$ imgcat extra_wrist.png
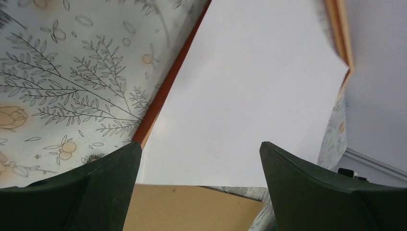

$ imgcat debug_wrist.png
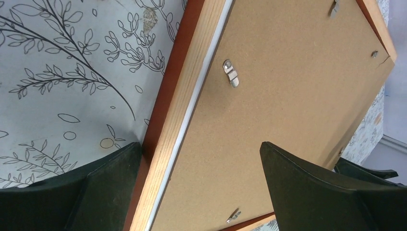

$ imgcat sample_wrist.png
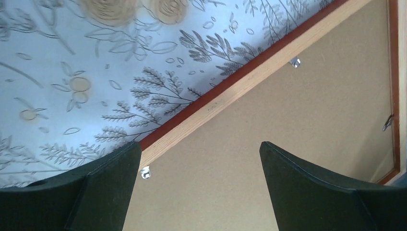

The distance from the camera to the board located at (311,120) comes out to 247 mm.
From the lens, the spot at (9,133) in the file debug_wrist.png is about 103 mm away.
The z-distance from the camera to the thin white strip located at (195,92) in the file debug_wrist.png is 148 mm.
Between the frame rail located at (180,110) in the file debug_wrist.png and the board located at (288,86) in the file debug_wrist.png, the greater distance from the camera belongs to the board.
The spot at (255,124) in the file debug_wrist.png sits 212 mm from the camera.
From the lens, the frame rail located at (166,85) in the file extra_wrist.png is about 202 mm away.
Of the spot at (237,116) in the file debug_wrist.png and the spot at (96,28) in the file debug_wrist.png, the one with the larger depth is the spot at (237,116) in the file debug_wrist.png.
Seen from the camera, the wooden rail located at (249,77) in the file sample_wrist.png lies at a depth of 180 mm.
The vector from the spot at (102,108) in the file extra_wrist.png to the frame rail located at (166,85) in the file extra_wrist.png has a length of 62 mm.
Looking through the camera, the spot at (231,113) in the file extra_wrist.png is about 283 mm away.
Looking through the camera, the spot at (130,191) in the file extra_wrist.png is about 126 mm away.
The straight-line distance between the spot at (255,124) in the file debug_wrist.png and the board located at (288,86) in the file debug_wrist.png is 53 mm.
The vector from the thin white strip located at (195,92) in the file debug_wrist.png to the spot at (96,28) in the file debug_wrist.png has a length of 70 mm.
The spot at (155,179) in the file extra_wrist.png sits 237 mm from the camera.
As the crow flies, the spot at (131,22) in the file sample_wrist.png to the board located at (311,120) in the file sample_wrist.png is 219 mm.
